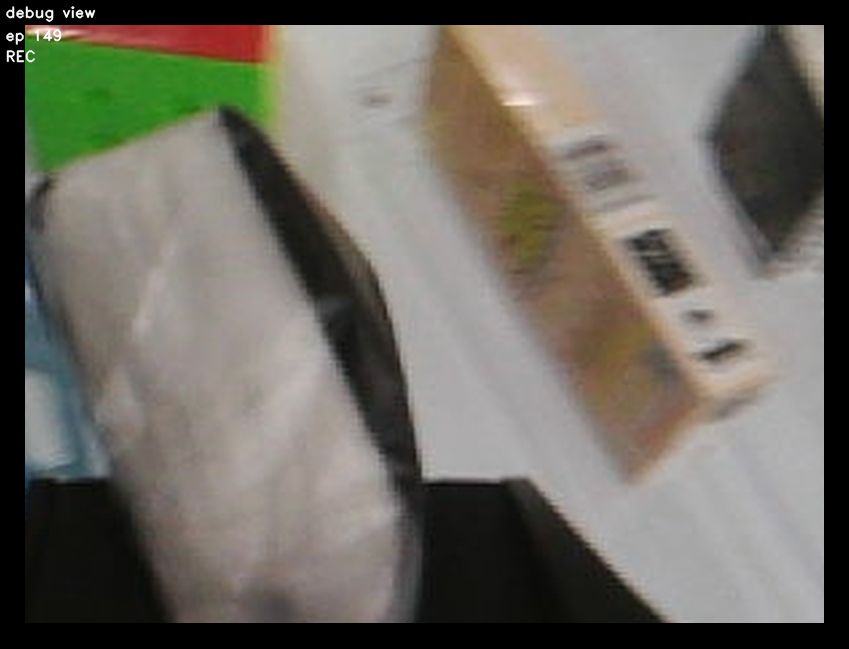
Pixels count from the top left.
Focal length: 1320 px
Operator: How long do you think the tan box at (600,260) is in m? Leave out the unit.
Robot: 0.153
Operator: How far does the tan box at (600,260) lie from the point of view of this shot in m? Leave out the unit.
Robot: 0.397
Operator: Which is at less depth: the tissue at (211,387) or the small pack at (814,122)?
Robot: tissue
